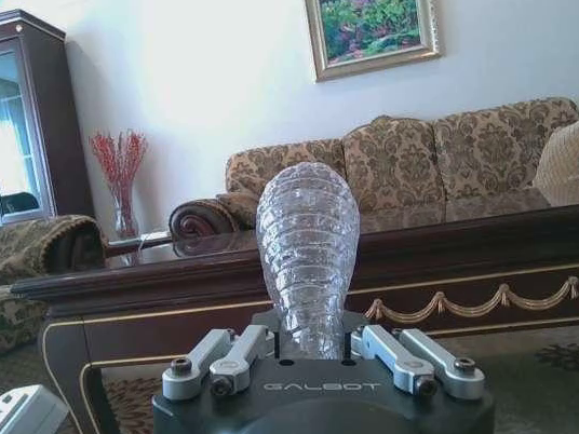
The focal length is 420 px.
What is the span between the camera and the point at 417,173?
2430mm

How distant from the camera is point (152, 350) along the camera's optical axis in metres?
0.857

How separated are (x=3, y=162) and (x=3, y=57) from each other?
2.254ft

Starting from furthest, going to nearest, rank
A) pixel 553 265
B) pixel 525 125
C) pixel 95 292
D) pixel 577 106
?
pixel 577 106 > pixel 525 125 > pixel 95 292 > pixel 553 265

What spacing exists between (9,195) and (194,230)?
170.8 centimetres

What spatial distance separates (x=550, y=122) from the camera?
89.90 inches

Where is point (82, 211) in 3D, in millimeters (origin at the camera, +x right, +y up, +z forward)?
(-1445, 41, 2935)

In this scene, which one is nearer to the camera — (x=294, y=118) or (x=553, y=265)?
(x=553, y=265)

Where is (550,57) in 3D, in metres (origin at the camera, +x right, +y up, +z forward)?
(1.578, 0.965, 2.563)

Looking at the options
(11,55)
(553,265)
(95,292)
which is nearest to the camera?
(553,265)

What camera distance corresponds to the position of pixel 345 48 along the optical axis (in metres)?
2.772

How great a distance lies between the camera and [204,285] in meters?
0.818

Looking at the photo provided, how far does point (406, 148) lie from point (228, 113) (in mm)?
1241

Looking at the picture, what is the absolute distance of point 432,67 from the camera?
2.692 meters

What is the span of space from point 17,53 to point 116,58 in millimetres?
611

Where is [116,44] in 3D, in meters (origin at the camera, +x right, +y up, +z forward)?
(-1.251, 1.245, 3.048)

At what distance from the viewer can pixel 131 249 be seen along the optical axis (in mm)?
2194

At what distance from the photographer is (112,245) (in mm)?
2179

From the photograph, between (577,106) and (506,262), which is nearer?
(506,262)

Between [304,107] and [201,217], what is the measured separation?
1206 millimetres

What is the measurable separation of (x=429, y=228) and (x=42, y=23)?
10.461 feet

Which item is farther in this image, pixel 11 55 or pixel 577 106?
pixel 11 55

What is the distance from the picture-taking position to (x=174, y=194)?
3.038m
